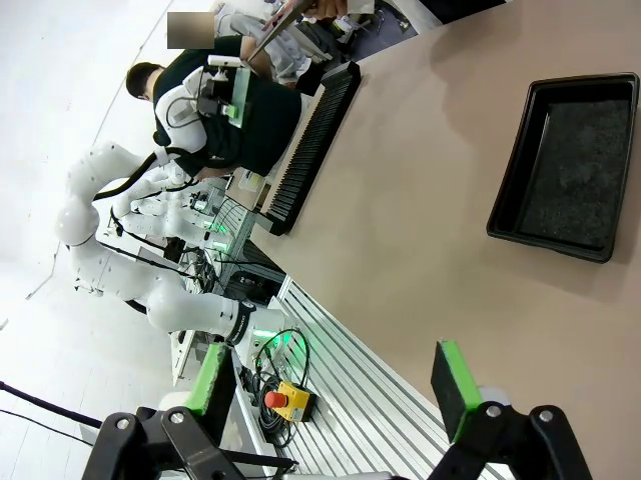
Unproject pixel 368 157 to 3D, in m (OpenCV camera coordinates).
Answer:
(0.088, -0.171, 0.667)

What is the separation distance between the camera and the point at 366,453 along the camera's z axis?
1.905 ft

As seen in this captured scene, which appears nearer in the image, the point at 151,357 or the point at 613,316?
the point at 613,316

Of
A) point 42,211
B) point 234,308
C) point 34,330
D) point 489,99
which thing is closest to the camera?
point 489,99

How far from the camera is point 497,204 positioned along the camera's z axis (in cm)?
33.3

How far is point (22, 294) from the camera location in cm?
349.7

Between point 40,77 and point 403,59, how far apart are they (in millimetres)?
5253

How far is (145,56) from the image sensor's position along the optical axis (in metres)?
4.006

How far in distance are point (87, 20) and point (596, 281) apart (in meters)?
5.651

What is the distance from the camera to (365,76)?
836mm

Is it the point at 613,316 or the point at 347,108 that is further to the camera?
the point at 347,108

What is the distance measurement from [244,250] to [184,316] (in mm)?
1230

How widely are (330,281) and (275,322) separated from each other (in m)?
0.449

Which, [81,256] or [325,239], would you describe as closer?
[325,239]

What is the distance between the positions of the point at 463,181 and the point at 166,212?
6.268 feet

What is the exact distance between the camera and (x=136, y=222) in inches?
74.39

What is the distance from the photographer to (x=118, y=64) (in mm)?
3897

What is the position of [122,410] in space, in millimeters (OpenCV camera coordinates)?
(-1976, 1622, 2944)

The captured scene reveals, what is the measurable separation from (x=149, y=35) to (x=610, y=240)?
534.4 cm

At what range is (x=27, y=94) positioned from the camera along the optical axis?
3.427 meters

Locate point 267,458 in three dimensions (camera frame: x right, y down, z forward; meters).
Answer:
(-0.111, 0.437, 0.653)

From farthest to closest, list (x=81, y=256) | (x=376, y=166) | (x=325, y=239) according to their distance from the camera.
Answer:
(x=81, y=256) → (x=325, y=239) → (x=376, y=166)

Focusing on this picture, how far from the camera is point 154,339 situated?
4432 mm
